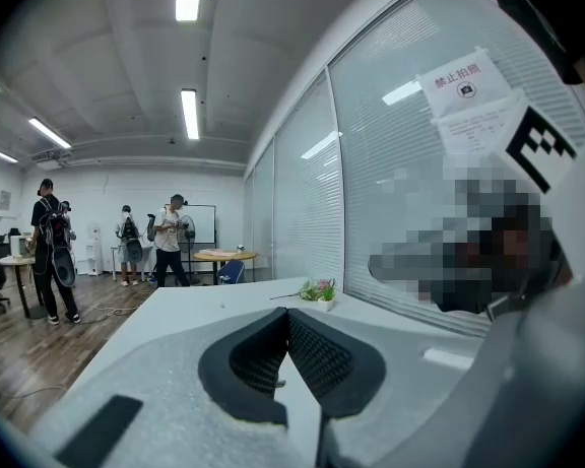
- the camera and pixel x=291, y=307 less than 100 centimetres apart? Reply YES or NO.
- YES
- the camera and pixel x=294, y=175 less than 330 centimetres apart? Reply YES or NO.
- YES
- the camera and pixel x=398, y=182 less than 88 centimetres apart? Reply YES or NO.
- YES
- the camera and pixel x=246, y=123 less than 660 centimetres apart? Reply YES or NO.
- YES
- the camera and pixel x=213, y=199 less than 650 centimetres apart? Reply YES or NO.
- YES
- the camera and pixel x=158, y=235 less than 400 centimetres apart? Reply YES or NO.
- YES
